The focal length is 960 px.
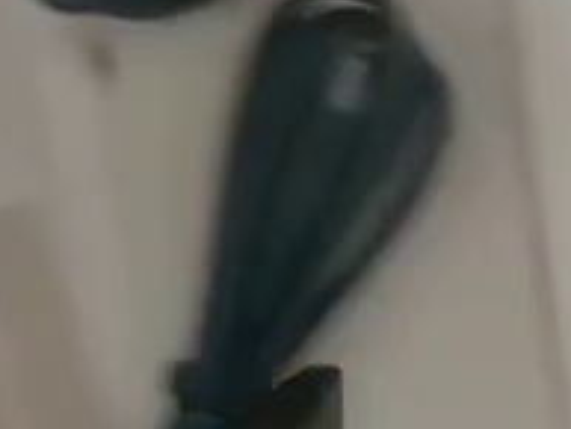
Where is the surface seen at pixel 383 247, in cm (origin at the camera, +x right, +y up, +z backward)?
(1.8, -0.6, -17.2)

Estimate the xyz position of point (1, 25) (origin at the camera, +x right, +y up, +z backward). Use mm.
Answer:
(-51, 35, -191)

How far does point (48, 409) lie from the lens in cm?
20.6

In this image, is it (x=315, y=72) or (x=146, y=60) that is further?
(x=146, y=60)

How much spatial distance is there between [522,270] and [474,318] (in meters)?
0.01

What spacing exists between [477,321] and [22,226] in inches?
3.56

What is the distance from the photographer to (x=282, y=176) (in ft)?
0.55

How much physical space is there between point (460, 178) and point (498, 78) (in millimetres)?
21

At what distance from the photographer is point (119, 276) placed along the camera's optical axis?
198 millimetres

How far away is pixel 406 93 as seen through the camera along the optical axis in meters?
0.16

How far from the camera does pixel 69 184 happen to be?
0.20 metres

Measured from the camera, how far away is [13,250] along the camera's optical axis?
0.20 metres

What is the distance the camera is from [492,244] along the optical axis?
0.18 meters

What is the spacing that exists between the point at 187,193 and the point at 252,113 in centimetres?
2.8

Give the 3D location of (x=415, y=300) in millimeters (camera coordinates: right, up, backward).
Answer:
(26, -17, -190)

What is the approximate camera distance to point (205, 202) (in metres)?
0.19

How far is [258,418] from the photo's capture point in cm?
9.1

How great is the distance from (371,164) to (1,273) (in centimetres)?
8.1

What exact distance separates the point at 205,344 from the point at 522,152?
6.9 centimetres
